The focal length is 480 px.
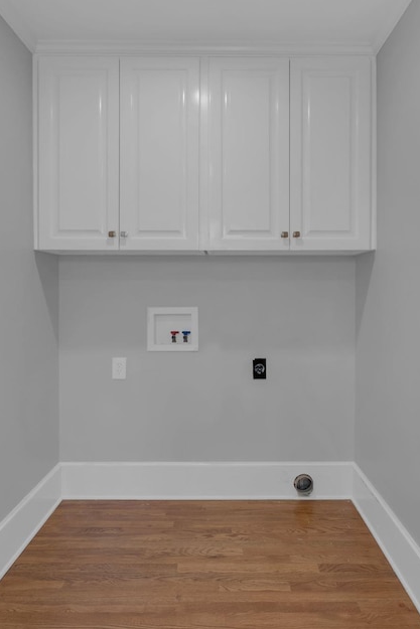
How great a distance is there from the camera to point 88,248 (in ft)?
7.42

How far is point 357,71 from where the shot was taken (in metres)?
2.16

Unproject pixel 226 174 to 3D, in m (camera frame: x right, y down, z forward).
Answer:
(0.08, -0.65, 2.21)

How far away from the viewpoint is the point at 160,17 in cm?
196

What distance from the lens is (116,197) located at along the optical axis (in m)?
2.23

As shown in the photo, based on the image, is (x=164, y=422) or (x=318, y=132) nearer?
(x=318, y=132)

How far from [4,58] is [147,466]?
200 cm

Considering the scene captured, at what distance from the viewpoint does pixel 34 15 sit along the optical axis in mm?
1989

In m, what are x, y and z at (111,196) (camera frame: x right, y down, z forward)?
(-0.45, -0.55, 2.24)

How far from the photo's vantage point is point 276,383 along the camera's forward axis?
2571mm

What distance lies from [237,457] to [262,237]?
118 cm

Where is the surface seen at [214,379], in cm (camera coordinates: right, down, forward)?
(3, 34, 258)

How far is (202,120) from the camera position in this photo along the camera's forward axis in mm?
2198

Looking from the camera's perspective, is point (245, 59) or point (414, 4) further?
point (245, 59)

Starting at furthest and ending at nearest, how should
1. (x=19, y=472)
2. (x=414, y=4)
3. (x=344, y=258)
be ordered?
(x=344, y=258) > (x=19, y=472) > (x=414, y=4)

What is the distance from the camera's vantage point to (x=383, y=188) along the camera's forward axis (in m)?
2.09

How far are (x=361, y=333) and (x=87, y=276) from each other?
4.77ft

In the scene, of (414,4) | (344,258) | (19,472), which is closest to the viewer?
(414,4)

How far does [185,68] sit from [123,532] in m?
2.14

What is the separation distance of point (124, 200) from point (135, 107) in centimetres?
43

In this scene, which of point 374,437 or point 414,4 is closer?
point 414,4

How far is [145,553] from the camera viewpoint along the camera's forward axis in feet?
6.79

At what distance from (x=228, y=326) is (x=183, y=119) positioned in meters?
1.05
